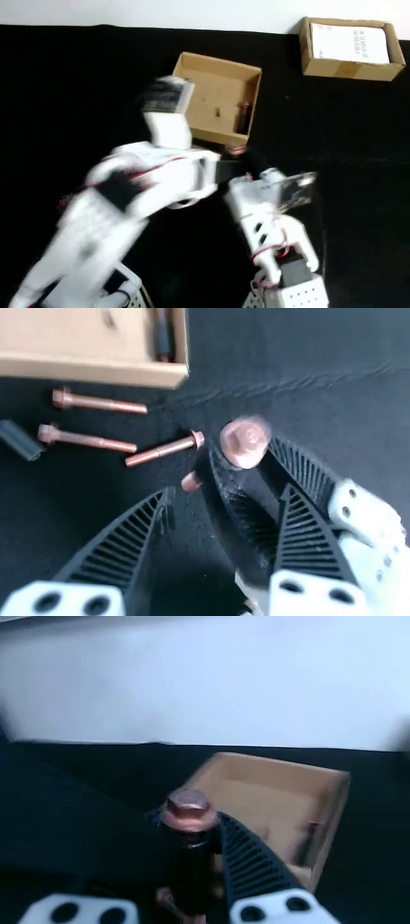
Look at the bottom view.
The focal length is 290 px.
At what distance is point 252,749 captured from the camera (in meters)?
0.472

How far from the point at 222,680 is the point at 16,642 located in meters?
0.371

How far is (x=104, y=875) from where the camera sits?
7.4 centimetres

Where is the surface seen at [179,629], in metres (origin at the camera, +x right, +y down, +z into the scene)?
(-0.031, -0.194, 0.419)

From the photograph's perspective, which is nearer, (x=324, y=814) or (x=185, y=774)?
(x=324, y=814)

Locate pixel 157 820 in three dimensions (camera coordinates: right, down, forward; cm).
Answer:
(-1.7, 2.2, 11.6)

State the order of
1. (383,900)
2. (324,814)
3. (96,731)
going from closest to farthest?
1. (383,900)
2. (324,814)
3. (96,731)

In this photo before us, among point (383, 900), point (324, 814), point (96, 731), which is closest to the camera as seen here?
point (383, 900)

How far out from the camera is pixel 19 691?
56.0 cm

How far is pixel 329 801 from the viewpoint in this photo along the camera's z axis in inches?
13.05

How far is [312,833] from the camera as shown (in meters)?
0.300

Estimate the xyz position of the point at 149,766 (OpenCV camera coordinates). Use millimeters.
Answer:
(-85, 2, 468)

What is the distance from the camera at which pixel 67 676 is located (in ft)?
1.680

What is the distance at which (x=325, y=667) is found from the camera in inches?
15.36

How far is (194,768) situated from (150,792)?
3.06 inches

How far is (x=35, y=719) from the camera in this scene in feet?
1.920

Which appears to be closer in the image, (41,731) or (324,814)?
(324,814)

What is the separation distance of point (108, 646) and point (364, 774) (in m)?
0.415

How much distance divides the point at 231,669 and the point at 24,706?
42.0 cm

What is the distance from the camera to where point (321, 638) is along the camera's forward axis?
375 millimetres

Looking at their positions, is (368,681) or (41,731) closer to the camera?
(368,681)

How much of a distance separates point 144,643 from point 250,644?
0.161m

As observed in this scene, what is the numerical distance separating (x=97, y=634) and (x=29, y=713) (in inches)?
9.43
